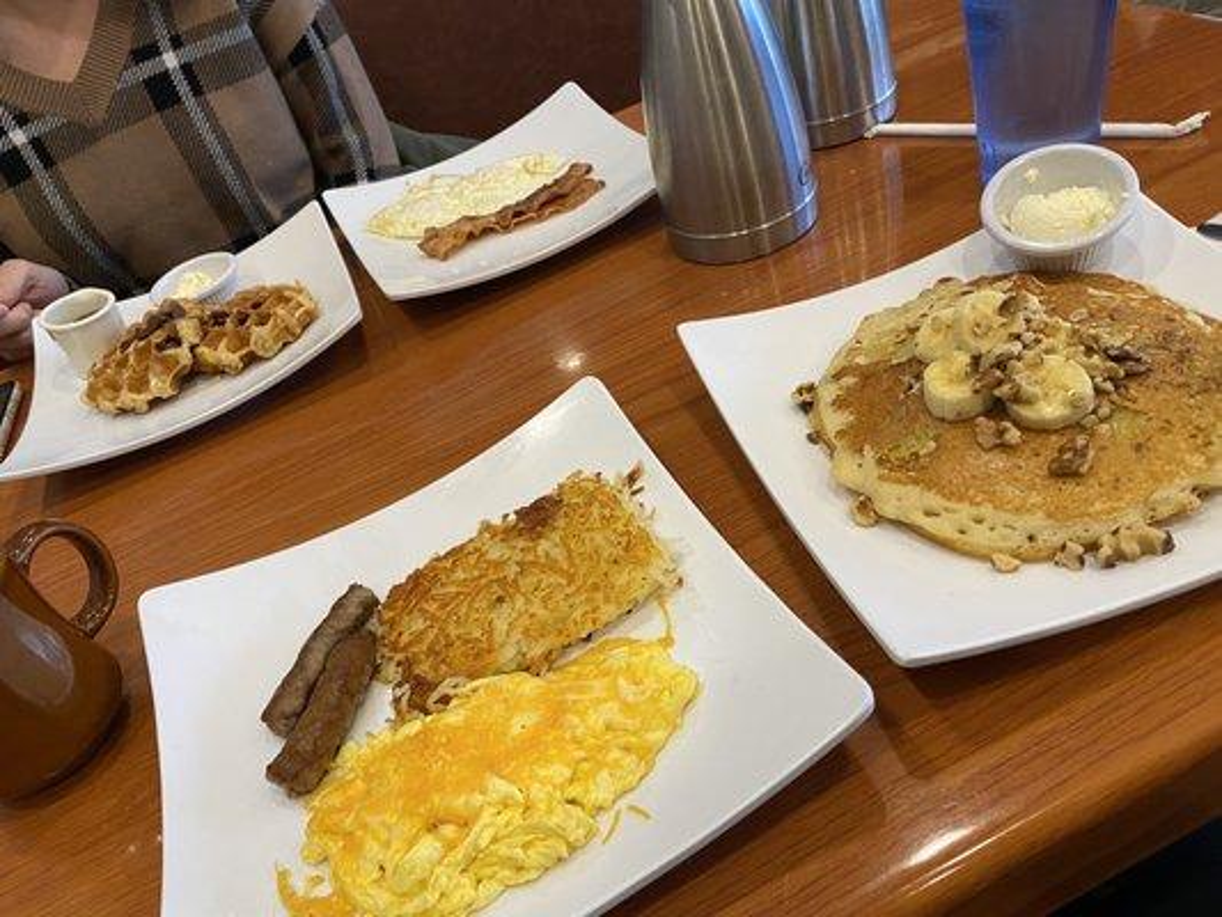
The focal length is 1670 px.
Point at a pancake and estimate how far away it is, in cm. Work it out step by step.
Location: (1012, 457)
Endpoints: (815, 429), (1218, 411)
Apparent size = sqrt((1218 - 815)**2 + (429 - 411)**2) = 403 px
Physical size ~ 18.6 cm
Distance = focal length * physical size / apparent size = 1670 * 18.6 / 403 = 77.1 cm
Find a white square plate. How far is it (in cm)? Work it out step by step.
Location: (521, 244)
Endpoints: (361, 260), (643, 140)
Apparent size = sqrt((643 - 361)**2 + (260 - 140)**2) = 306 px
Physical size ~ 19.4 cm
Distance = focal length * physical size / apparent size = 1670 * 19.4 / 306 = 105.9 cm
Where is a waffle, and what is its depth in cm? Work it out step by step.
Location: (253, 326)
Endpoints: (196, 361), (312, 296)
Apparent size = sqrt((312 - 196)**2 + (361 - 296)**2) = 133 px
Physical size ~ 8.1 cm
Distance = focal length * physical size / apparent size = 1670 * 8.1 / 133 = 101.7 cm
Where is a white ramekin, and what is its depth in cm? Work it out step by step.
Location: (1051, 179)
Endpoints: (984, 228), (1136, 173)
Apparent size = sqrt((1136 - 984)**2 + (228 - 173)**2) = 162 px
Physical size ~ 8.4 cm
Distance = focal length * physical size / apparent size = 1670 * 8.4 / 162 = 86.6 cm
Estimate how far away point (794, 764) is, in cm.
69.2
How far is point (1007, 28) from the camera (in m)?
0.89
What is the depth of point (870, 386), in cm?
81.5
